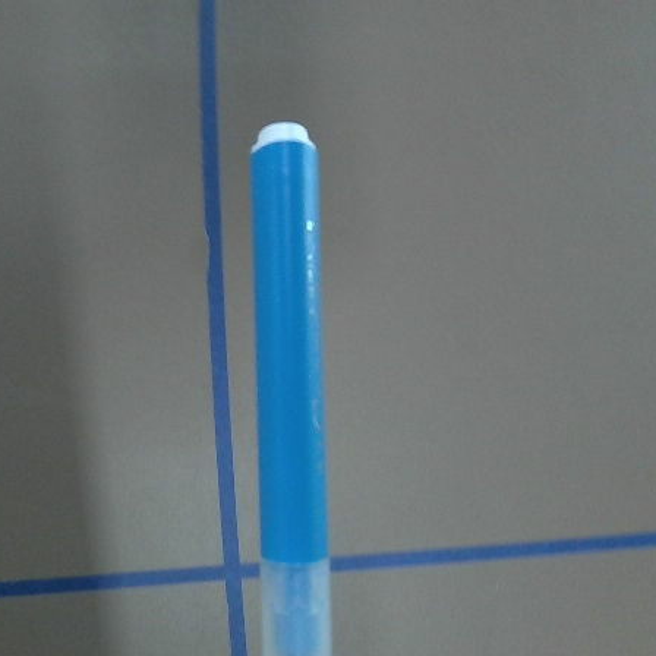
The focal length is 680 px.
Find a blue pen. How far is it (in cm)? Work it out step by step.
Pixel: (286, 167)
Edges: (258, 414), (322, 412)
Size in pixels = √((322 - 258)² + (414 - 412)²) = 64 px
Real size ≈ 1.4 cm
Depth = focal length · real size / size in pixels = 680 · 1.4 / 64 = 14.9 cm
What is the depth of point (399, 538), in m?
0.434
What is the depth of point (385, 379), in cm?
42.6
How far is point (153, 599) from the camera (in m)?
0.431
